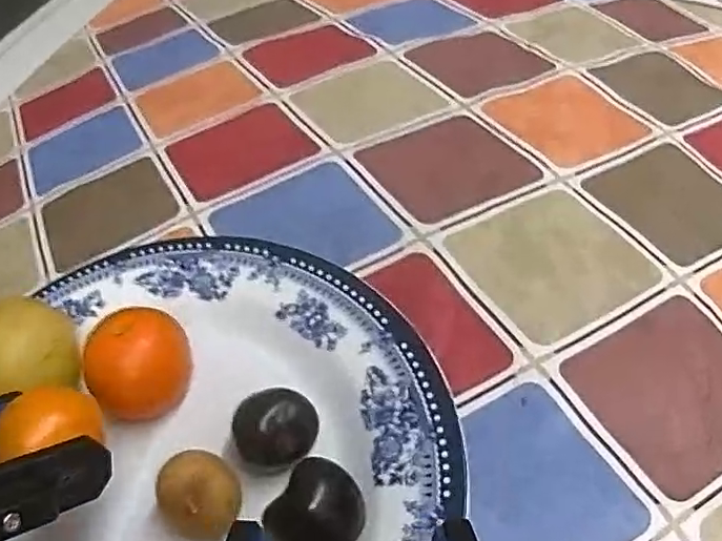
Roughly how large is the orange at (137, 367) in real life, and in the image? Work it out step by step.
Real span ≈ 3.9 cm
Opposite edges: (137, 307), (137, 419)
Span in pixels = 419 - 307 = 112 px
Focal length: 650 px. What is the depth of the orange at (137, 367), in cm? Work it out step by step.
Depth = focal length · real span / span in pixels = 650 · 3.9 / 112 = 22.6 cm
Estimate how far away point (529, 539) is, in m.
0.188
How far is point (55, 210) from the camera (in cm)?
31.6
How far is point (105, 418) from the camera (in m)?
0.229
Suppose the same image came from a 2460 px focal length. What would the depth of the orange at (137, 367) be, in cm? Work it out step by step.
Depth = focal length · real span / span in pixels = 2460 · 3.9 / 112 = 85.7 cm
